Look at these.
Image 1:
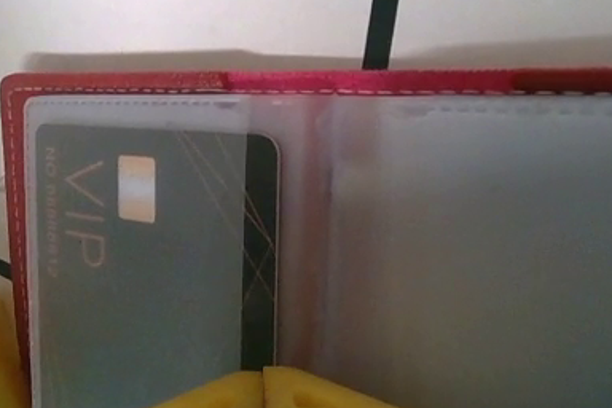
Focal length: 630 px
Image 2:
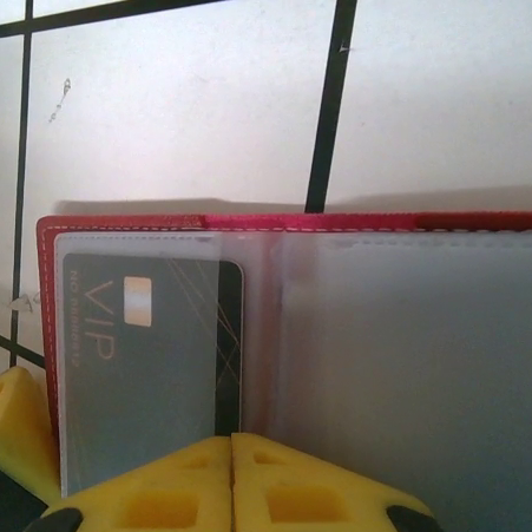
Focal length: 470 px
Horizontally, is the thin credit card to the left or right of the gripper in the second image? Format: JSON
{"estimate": "left"}
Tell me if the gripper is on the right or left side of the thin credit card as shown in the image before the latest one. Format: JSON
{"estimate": "right"}
